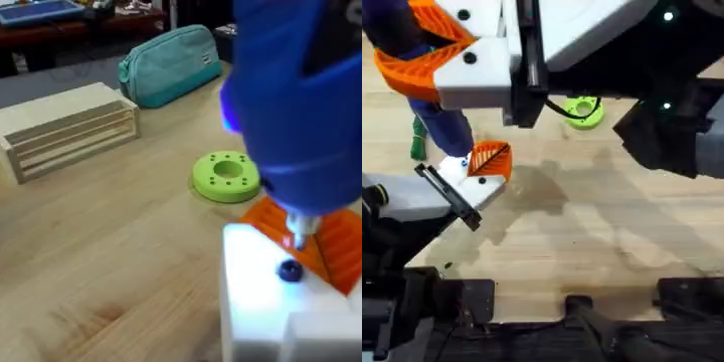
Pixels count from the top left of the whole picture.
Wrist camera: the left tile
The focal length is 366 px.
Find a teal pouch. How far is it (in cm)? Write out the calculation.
Location: (170, 61)
Endpoints: (154, 37), (183, 95)
Size in pixels = sqrt((183 - 154)^2 + (95 - 37)^2) = 65 px
Actual size ≈ 10.7 cm
Distance from the camera = focal length * actual size / size in pixels = 366 * 10.7 / 65 = 60.2 cm
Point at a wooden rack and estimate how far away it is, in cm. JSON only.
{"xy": [58, 127], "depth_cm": 49.1}
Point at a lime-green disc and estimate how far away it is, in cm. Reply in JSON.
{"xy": [226, 176], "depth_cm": 47.7}
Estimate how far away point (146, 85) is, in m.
0.609
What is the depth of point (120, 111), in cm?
53.2
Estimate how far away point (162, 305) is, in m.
0.328
